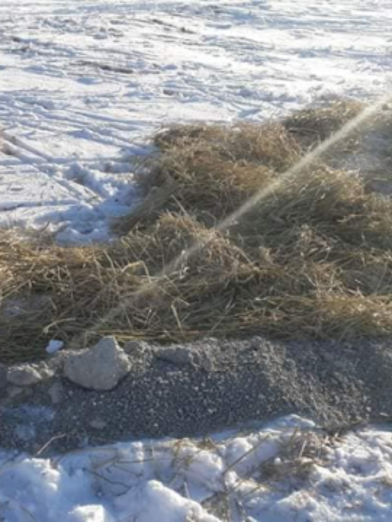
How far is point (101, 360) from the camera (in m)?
2.848
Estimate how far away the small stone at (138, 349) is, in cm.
303.1
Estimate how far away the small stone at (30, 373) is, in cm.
286.3
